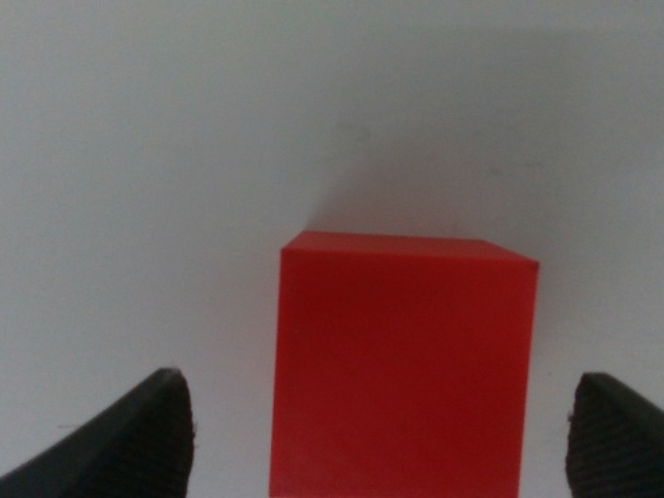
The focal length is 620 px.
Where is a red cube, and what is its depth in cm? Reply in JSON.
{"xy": [407, 309], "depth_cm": 12.6}
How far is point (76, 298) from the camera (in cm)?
17.4
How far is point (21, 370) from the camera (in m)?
0.18
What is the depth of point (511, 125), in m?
0.17
